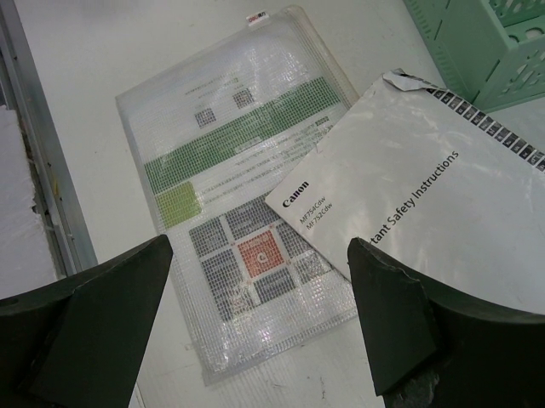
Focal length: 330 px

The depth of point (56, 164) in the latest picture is 0.38 m.
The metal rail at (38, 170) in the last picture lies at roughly 0.38 m from the camera.
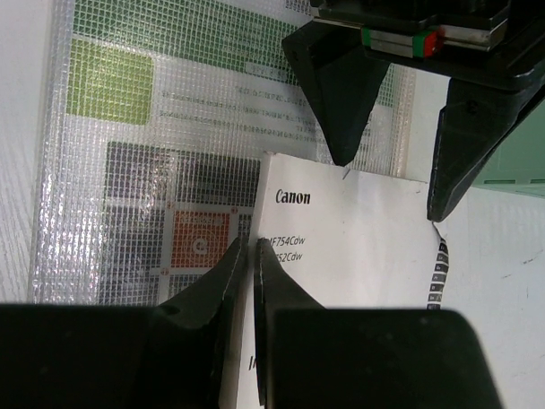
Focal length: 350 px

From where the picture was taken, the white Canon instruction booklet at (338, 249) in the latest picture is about 0.19 m away.
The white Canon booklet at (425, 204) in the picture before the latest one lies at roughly 0.28 m from the camera.
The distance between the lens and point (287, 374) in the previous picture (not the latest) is 0.27 m.
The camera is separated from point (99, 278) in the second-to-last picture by 0.09 m.
